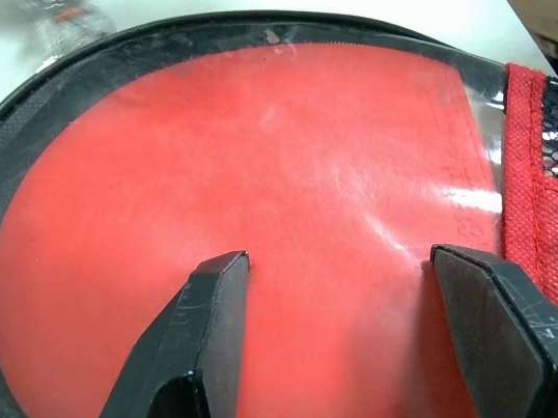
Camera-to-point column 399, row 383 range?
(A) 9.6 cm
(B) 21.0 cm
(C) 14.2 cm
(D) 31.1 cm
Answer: A
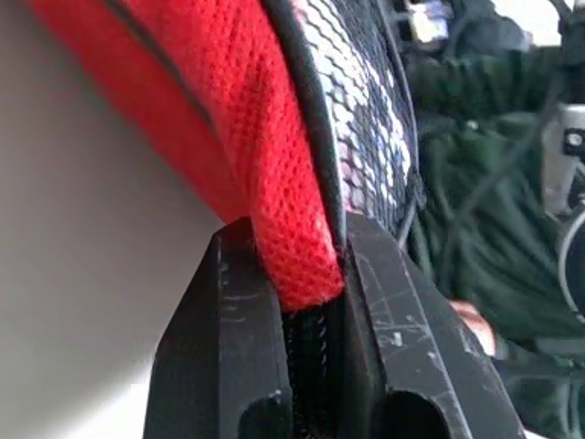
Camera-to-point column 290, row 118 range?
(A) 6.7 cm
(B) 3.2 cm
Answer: A
